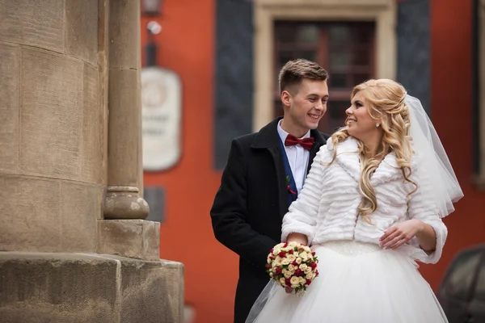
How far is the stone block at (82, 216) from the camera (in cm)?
927.1
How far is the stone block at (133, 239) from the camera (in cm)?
984.3
